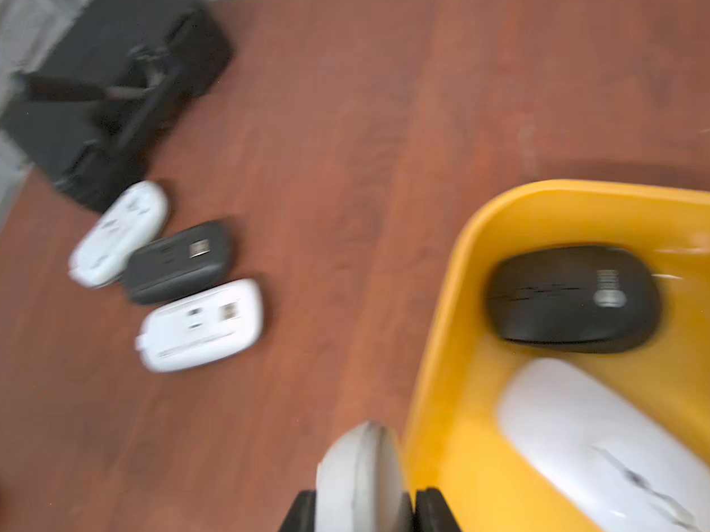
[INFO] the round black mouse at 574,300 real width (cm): 5.8
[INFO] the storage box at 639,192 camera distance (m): 0.192
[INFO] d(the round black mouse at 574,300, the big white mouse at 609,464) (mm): 82
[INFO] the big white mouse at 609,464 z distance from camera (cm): 19.7
